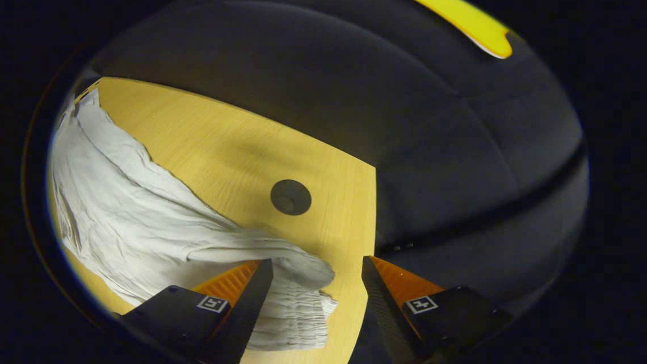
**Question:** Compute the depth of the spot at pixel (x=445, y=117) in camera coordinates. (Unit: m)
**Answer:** 0.201 meters

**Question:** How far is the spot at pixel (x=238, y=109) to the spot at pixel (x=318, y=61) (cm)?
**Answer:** 19.6 centimeters

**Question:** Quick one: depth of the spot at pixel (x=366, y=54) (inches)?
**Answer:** 6.1 inches

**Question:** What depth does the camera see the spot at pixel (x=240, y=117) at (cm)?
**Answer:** 28.4 centimeters

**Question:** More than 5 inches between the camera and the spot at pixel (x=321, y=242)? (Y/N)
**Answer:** Y

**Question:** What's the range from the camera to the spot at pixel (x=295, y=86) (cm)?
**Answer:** 22.7 centimeters

